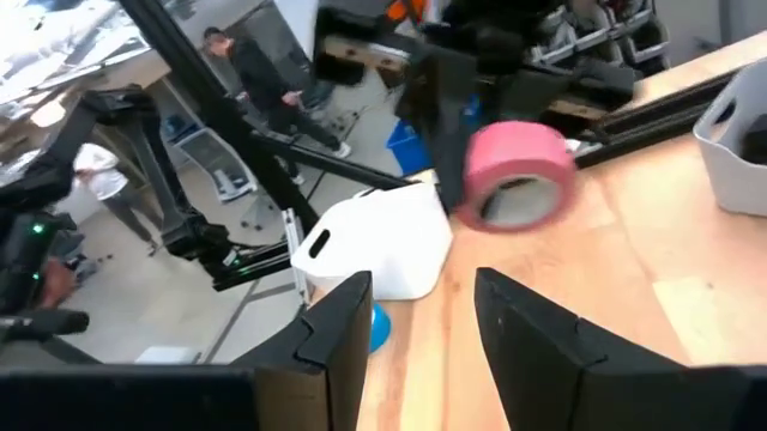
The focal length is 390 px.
**Question:** Ignoring the half of the frame that the grey bin @ (736, 175) is in, which half remains to look at, left or right?
**Answer:** left

**Question:** Viewed in portrait after a clockwise quarter-turn, does the pink tape roll @ (520, 167) lie toward the bottom or top?
**Answer:** bottom

**Question:** Is there more horizontal room between the pink tape roll @ (520, 167) and the left edge of the photo than between it and the right edge?
**Answer:** yes

